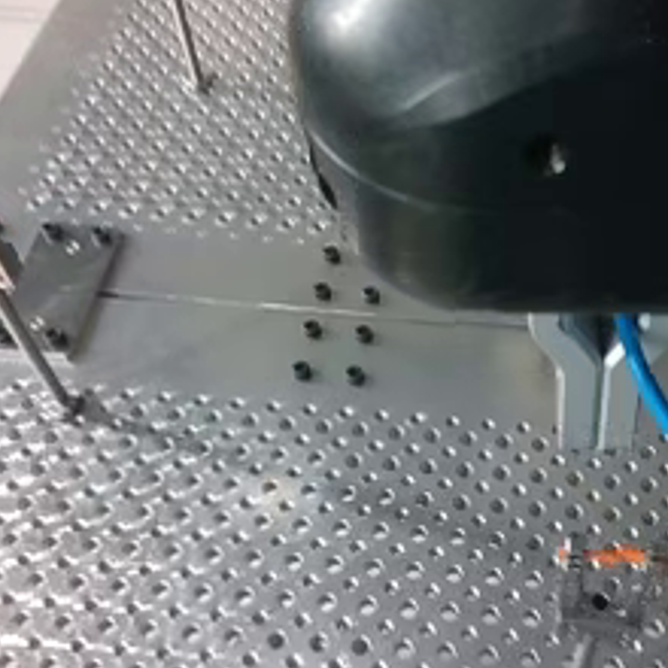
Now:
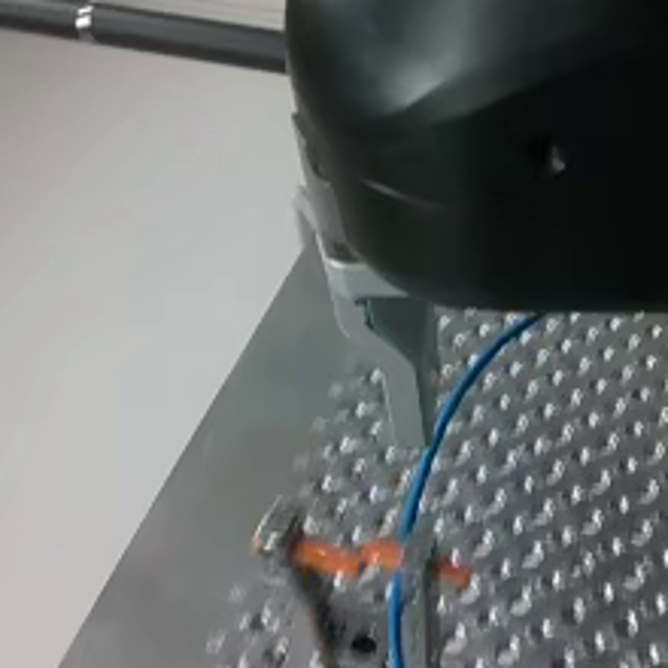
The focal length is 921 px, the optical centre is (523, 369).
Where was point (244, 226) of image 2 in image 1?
out of view
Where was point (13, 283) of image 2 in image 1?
out of view
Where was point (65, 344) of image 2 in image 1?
out of view
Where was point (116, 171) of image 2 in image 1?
out of view
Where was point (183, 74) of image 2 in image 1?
out of view
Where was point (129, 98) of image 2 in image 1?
out of view
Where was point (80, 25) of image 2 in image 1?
out of view
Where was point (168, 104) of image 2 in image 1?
out of view
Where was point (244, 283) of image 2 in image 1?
out of view
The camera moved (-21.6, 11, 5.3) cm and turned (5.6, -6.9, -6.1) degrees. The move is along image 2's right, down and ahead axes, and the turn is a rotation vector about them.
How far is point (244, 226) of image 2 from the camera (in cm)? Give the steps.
In image 1: out of view, so can't triangulate
Depth ≈ 51.0 cm
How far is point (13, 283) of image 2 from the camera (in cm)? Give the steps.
In image 1: out of view, so can't triangulate
Depth ≈ 47.3 cm
